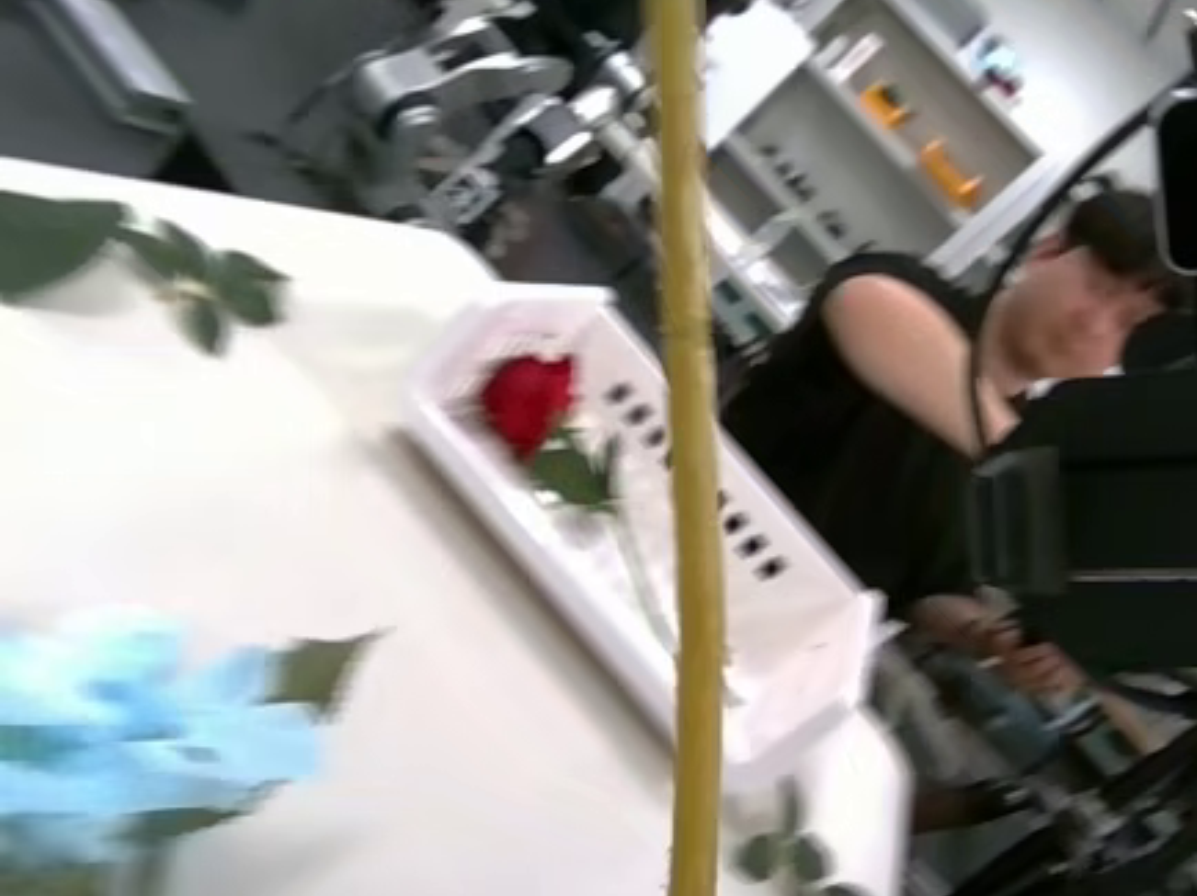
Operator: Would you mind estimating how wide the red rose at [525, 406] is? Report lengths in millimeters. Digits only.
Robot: 78
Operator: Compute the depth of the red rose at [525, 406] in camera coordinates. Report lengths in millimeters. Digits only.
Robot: 802
